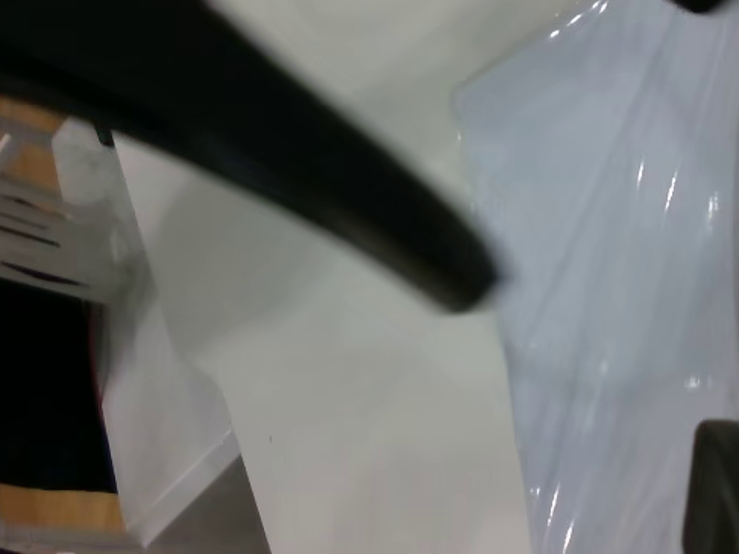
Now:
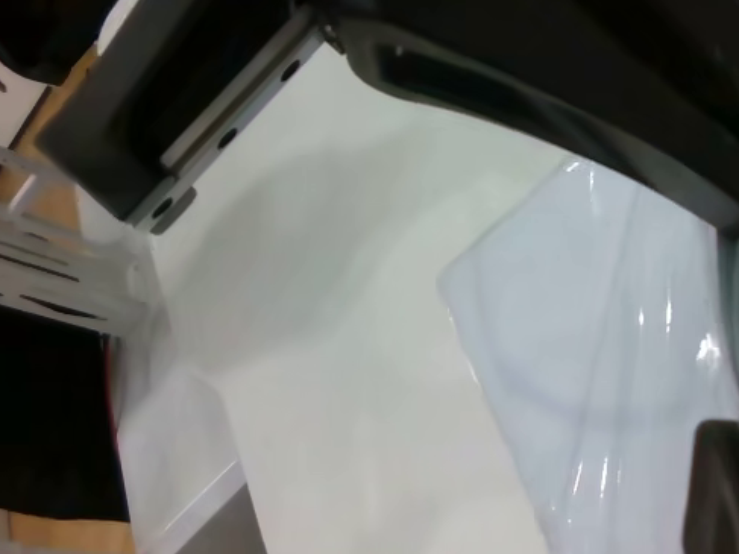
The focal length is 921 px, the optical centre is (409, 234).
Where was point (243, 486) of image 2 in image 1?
[236, 459]
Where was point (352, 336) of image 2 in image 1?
[362, 319]
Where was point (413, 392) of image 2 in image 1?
[432, 384]
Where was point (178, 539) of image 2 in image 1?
[168, 513]
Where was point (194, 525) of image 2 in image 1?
[185, 500]
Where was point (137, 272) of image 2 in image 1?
[120, 236]
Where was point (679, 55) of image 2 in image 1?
out of view
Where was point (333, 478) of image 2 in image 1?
[342, 476]
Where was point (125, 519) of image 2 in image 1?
[112, 490]
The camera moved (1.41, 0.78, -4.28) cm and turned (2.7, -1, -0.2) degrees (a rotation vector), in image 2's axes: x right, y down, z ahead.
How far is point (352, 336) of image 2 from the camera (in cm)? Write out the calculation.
In image 1: (362, 319)
Lens distortion: small
Without the rotation = (362, 319) rotated by (-2.7, 1, 0.2) degrees = (378, 363)
Disparity in y = 363 − 336 = 27 px
Pixels from centre = 363 − 234 = 129 px
Depth = (focal length × move down − pixels from centre × move ahead) / disparity = (921 × 0.78 − 129 × (-4.28)) / 27 = (718.38 − (-552.12)) / 27 = 1270.5 / 27 = 47.1 cm
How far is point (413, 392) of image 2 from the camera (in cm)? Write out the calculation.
In image 1: (432, 384)
Lens distortion: small
Without the rotation = (432, 384) rotated by (-2.7, 1, 0.2) degrees = (448, 429)
Disparity in y = 429 − 392 = 37 px
Pixels from centre = 429 − 234 = 195 px
Depth = (focal length × move down − pixels from centre × move ahead) / disparity = (921 × 0.78 − 195 × (-4.28)) / 37 = (718.38 − (-834.6)) / 37 = 1552.98 / 37 = 42.0 cm
